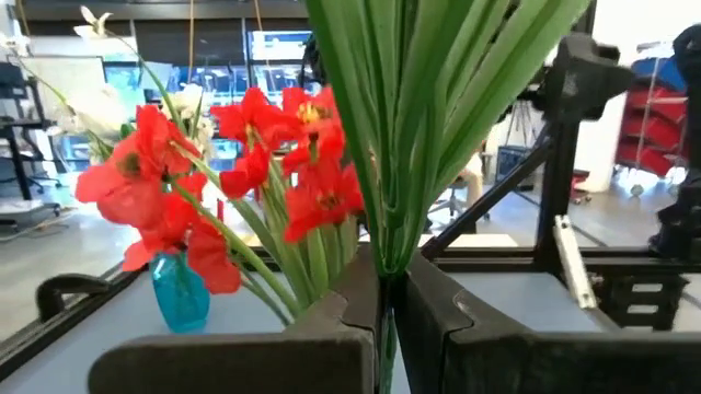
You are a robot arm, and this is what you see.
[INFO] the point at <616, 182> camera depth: 4.32 m
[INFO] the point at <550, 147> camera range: 0.58 m
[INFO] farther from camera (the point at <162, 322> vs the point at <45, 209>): the point at <45, 209>
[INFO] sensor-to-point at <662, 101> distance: 3.78 m
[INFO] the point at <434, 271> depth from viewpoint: 0.08 m
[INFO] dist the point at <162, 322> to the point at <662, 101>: 5.02 m
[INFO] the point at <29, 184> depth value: 3.99 m
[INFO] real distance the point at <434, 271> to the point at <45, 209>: 4.74 m
